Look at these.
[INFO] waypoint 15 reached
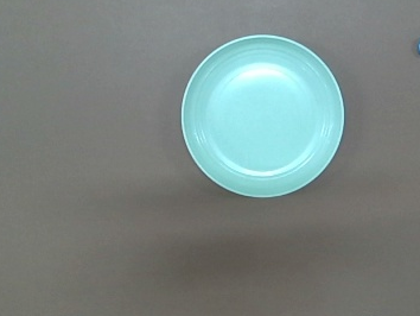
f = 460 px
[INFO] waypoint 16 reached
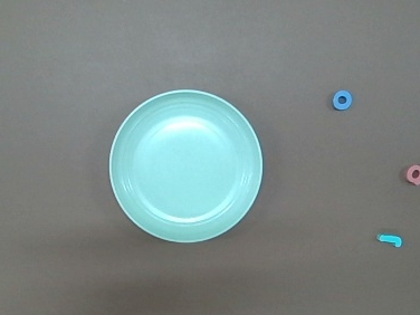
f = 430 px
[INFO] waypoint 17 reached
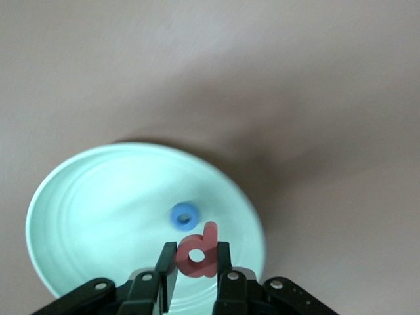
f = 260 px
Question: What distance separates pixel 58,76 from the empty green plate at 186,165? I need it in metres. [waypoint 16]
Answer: 0.205 m

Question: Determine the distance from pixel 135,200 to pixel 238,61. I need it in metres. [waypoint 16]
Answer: 0.226 m

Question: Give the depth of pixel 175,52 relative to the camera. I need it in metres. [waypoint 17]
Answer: 0.184 m

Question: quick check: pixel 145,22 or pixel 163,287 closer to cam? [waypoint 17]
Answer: pixel 163,287

